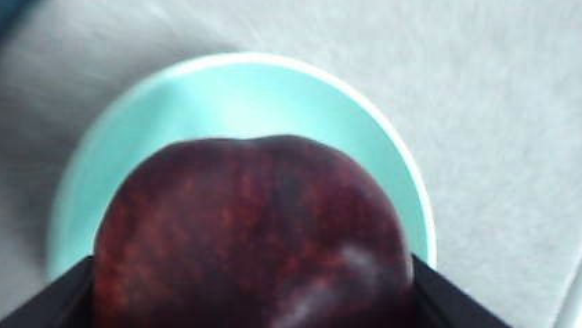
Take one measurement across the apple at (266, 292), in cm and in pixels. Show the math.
Physical span ≈ 5.1 cm
Edges: (94, 292), (411, 292)
Span in pixels = 411 - 94 = 317 px
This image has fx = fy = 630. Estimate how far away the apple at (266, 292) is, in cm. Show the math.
Depth = focal length * physical span / span in pixels = 630 * 5.1 / 317 = 10.1 cm
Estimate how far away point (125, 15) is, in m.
0.266
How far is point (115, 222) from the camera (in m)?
0.108
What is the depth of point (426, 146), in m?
0.276
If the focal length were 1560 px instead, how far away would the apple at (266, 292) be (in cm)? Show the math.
Depth = focal length * physical span / span in pixels = 1560 * 5.1 / 317 = 25.1 cm
